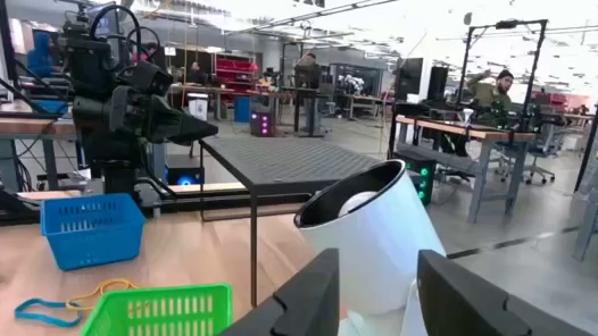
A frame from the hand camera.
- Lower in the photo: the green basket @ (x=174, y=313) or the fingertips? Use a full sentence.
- The green basket @ (x=174, y=313) is lower in the photo.
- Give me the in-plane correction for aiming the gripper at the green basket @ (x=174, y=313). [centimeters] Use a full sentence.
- Getting the TCP in line with the green basket takes 18.0 cm to the left and 17.2 cm down.
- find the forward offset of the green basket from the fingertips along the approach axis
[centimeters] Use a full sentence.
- The along-axis distance from the fingertips to the green basket works out to 19.9 cm.
